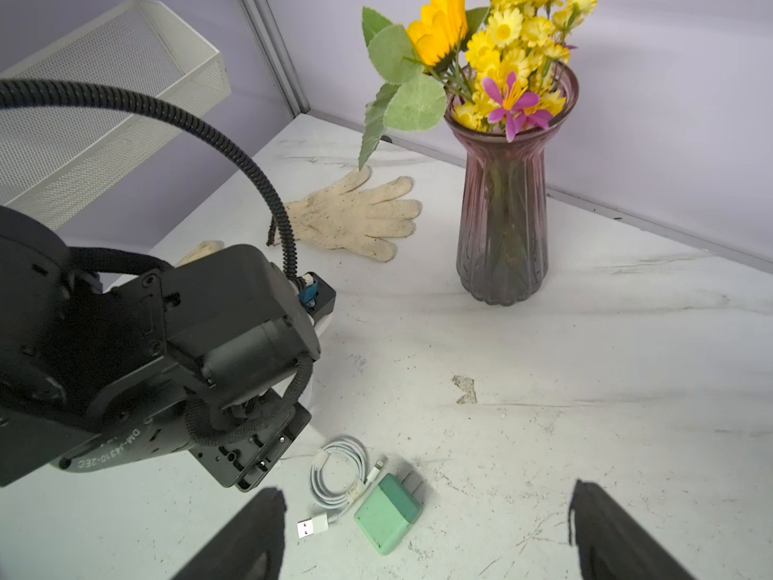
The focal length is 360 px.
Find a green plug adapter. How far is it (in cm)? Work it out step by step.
Pixel: (389, 511)
Edges: (366, 499), (407, 530)
Size in pixels = sqrt((407 - 366)**2 + (530 - 499)**2) = 51 px
Real size ~ 4.2 cm
Depth = focal length * real size / size in pixels = 360 * 4.2 / 51 = 29.6 cm
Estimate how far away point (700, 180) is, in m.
0.39
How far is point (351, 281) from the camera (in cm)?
46.9
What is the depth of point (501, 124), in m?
0.26
